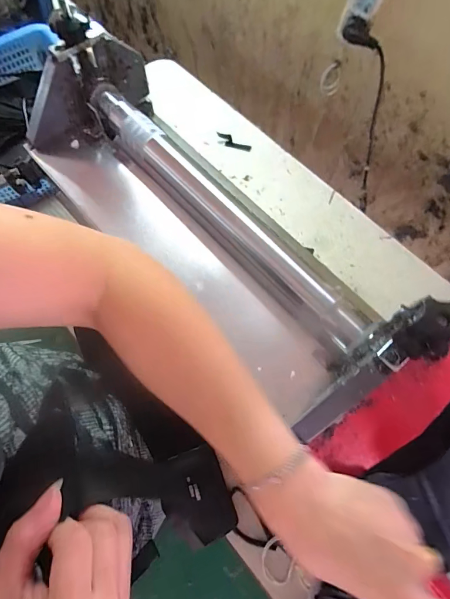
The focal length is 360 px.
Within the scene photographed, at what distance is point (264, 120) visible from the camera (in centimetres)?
110.8

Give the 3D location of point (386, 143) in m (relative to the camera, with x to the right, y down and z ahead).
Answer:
(0.370, -0.356, 0.849)

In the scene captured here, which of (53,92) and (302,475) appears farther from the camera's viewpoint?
(53,92)

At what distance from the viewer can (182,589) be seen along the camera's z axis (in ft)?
3.661

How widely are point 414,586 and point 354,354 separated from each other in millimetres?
182

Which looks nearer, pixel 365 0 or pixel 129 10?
pixel 365 0

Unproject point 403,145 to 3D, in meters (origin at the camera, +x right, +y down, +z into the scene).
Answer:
(0.394, -0.341, 0.821)

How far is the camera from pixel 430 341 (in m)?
0.271

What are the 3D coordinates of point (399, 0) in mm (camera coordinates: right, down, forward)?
(291, -498, 626)

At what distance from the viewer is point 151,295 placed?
0.770 feet

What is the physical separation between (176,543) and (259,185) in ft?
3.742

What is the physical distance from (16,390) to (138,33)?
1401 mm

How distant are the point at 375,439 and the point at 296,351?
11.3cm

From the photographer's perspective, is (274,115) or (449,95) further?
(274,115)

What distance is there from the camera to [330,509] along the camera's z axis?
0.727ft

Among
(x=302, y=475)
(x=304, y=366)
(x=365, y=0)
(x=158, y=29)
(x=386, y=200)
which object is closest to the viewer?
(x=302, y=475)

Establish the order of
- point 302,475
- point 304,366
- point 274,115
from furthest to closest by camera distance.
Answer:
point 274,115 → point 304,366 → point 302,475

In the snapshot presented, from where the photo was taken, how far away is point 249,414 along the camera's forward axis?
9.26 inches

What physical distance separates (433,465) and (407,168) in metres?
0.733

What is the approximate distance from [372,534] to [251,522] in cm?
32.5

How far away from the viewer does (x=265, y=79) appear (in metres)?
1.020

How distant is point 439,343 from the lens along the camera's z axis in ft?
0.884

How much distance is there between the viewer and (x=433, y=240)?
3.018 feet
